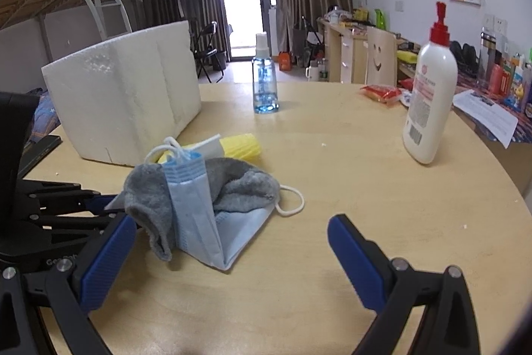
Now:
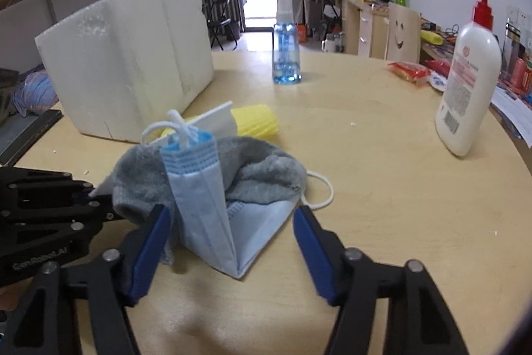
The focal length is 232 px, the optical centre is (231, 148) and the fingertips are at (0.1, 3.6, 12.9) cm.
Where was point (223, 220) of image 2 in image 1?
[211, 220]
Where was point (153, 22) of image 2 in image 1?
[150, 61]
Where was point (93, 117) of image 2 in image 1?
[95, 143]
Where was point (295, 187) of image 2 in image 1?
[270, 196]
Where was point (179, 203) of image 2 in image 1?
[176, 207]
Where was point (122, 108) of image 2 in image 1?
[123, 136]
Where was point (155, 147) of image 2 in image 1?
[157, 165]
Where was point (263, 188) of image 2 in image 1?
[244, 199]
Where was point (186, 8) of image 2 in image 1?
[177, 47]
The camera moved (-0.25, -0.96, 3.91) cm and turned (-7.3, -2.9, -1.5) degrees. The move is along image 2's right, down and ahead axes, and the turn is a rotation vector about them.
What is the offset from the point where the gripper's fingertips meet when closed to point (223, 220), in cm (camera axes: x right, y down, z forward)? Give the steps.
Match in image 1: (211, 220)
Lens distortion: small
With the camera's turn undone = (211, 220) rotated by (7.3, 2.9, 1.5) degrees = (222, 188)
Parallax in y = 188 - 220 = -32 px
Pixels from centre = 188 - 148 = 40 px
Depth = (focal length · move down - pixels from centre · move ahead) / parallax = (232 · (-0.96) - 40 · 3.91) / (-32) = (-222.72 - 156.4) / (-32) = -379.12 / (-32) = 11.8 cm
Right of the camera = (x - centre x) · depth / focal length = (223 - 231) · 11.8 / 232 = -0.4 cm
Down from the camera = (y - centre y) · depth / focal length = (220 - 148) · 11.8 / 232 = 3.7 cm
Offset = (right, down, depth) - fingertips = (-0.4, 3.7, 11.8) - (0.1, 3.6, 12.9) = (-0.5, 0.1, -1.1) cm
Is that point where the fingertips would close? yes
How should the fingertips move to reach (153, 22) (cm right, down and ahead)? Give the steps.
Match in image 1: (150, 61)
Lens distortion: too large to triangulate
Depth ≈ 20.2 cm
Right of the camera ≈ -7.9 cm
Down from the camera ≈ -12.8 cm
Offset = (right, down, depth) - fingertips = (-7.9, -12.8, 20.2) - (0.1, 3.6, 12.9) = (-8.0, -16.4, 7.3) cm
Is that point where the fingertips would close? no
